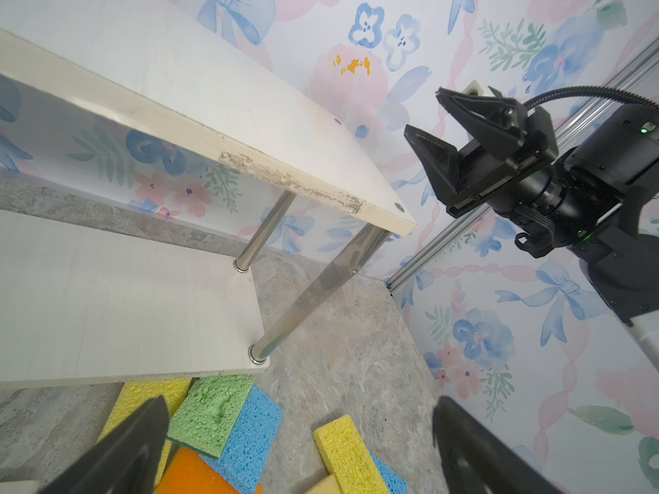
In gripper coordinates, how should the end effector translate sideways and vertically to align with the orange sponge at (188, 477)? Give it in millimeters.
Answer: left 123mm and down 265mm
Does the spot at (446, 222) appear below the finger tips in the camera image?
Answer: no
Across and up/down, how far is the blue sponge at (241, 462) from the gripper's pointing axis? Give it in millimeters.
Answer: left 69mm and down 277mm
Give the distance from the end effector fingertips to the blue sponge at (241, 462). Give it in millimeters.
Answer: approx. 316mm
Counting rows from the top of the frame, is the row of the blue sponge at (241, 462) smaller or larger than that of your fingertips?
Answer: larger
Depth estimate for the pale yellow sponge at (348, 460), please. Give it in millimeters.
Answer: approx. 433mm
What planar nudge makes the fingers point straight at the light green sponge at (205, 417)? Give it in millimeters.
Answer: left 113mm and down 232mm
